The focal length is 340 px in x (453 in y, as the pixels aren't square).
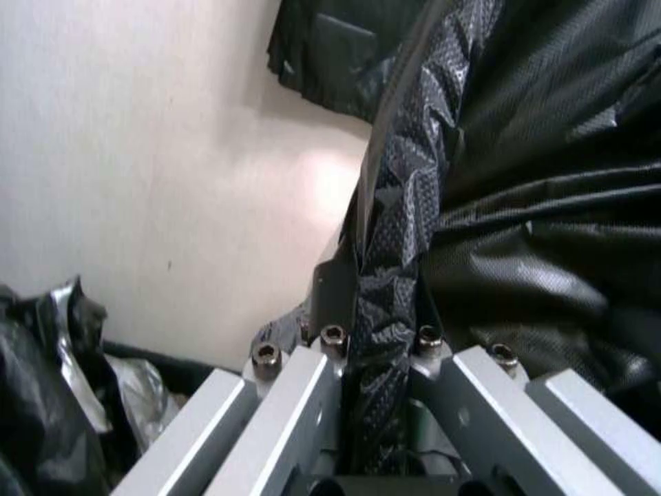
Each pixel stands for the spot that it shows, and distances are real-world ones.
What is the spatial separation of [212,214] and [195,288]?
8.7cm

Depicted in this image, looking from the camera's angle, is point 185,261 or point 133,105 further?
point 185,261

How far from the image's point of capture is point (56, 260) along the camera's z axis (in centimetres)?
40.8

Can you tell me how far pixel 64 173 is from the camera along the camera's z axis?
0.370 meters

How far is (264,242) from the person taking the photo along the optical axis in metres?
0.438

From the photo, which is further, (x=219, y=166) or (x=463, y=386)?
(x=219, y=166)

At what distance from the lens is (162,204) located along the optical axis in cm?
39.9

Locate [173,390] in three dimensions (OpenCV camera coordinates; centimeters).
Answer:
(-23.7, 15.7, 49.6)

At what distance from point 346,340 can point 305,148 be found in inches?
12.53

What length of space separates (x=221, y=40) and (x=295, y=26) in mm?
90

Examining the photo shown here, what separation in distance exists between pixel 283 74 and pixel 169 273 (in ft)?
0.825

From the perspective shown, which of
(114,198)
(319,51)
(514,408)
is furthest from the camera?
(114,198)

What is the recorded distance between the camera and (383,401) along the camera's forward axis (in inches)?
3.79

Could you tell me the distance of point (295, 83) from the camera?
12.89 inches

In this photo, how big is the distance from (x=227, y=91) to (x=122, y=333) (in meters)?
0.295

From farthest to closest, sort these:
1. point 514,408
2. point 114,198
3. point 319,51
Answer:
point 114,198 > point 319,51 > point 514,408

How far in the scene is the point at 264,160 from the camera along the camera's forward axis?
0.397m

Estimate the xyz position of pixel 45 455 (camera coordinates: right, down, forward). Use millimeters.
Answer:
(-247, 132, 285)

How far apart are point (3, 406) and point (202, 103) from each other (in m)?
0.268

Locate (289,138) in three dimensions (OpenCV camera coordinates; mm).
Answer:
(-50, -97, 391)

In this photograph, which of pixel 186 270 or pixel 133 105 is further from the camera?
pixel 186 270

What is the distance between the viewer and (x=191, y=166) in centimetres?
38.7

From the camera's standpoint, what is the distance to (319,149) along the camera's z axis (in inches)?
15.78
